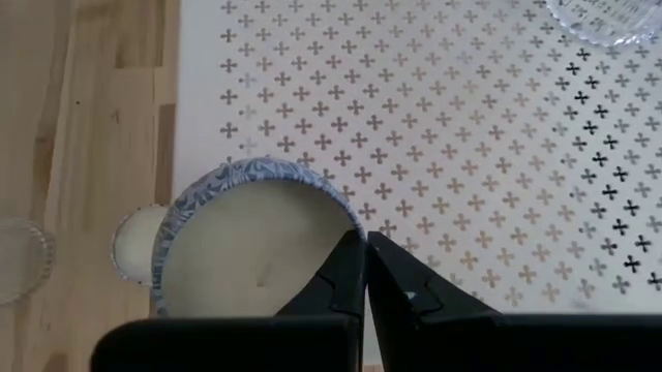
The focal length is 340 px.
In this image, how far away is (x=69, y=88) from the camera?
0.31 m

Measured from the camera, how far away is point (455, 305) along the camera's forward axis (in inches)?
2.38

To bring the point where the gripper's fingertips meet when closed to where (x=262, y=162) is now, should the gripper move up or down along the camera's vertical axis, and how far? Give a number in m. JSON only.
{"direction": "up", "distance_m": 0.026}

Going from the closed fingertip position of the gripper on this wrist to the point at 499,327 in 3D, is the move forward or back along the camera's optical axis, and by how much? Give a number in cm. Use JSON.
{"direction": "back", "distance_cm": 7.4}

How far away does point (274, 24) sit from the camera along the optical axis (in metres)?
0.16

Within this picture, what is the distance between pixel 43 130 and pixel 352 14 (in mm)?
299

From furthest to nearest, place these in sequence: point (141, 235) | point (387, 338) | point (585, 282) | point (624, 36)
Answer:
point (141, 235) → point (624, 36) → point (585, 282) → point (387, 338)

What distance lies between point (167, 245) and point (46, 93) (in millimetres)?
316

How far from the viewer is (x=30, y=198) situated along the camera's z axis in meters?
0.28

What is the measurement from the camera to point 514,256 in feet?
0.46

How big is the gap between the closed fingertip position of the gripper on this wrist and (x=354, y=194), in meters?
0.04

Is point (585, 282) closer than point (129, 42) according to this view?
Yes

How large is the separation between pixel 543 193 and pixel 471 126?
0.142 feet

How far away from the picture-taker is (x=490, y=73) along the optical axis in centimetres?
16.2

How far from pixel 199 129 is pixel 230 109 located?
0.02 metres

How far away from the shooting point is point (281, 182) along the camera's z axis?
0.368 ft

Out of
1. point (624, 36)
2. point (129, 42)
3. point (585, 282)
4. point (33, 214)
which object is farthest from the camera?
point (129, 42)

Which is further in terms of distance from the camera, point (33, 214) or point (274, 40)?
point (33, 214)

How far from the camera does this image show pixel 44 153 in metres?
0.29

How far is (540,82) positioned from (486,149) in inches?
1.89

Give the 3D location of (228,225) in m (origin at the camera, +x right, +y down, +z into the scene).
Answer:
(-0.036, 0.013, 0.111)

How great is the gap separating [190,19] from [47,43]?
26.6 cm

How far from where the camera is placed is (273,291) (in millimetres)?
118

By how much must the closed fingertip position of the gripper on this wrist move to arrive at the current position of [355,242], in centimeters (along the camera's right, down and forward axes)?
(-0.6, -0.3, -1.4)

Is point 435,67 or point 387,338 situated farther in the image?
point 435,67

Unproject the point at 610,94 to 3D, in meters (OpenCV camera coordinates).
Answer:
(0.134, -0.045, 0.164)

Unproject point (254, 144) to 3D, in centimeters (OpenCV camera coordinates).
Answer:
(-3.5, -1.8, 14.3)
